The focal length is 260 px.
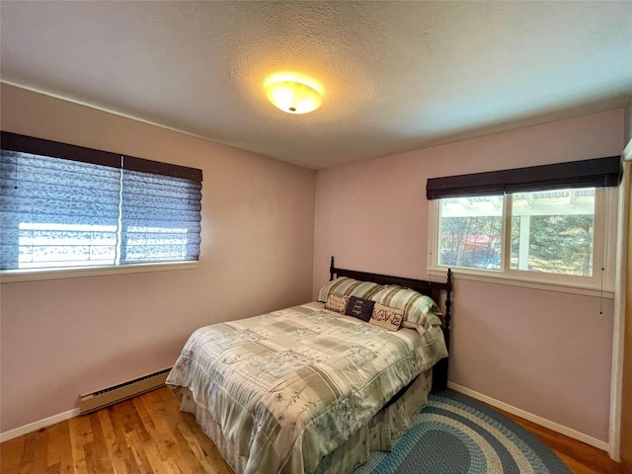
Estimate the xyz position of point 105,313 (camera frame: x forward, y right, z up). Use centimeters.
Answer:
(221, -177, -64)

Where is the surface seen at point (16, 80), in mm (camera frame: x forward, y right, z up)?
(1765, -2003, 1046)

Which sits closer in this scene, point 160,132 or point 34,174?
point 34,174

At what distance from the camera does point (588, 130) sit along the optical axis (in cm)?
198

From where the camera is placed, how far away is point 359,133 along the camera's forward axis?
2.47 m

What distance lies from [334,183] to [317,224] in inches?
26.1

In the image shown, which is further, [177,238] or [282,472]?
[177,238]

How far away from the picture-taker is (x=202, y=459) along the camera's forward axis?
1.71 metres

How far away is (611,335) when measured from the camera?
1869 millimetres

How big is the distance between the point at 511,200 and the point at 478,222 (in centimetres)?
31

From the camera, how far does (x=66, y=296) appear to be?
2043 millimetres

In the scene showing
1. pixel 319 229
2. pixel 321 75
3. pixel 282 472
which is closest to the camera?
pixel 282 472

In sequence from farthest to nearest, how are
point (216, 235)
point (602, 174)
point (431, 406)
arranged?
point (216, 235), point (431, 406), point (602, 174)

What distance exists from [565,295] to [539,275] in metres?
0.21

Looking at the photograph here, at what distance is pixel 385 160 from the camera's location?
3.15 metres

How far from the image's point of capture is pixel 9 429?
1.84 m

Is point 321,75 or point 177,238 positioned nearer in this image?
point 321,75

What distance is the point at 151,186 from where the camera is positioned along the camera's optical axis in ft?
7.98

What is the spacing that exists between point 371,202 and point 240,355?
7.41 feet

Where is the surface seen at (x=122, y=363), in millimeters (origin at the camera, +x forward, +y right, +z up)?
(2320, -1696, -1115)

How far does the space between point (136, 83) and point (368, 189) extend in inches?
96.5

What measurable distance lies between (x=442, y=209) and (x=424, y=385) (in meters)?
1.68

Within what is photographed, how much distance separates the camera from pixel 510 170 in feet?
7.47
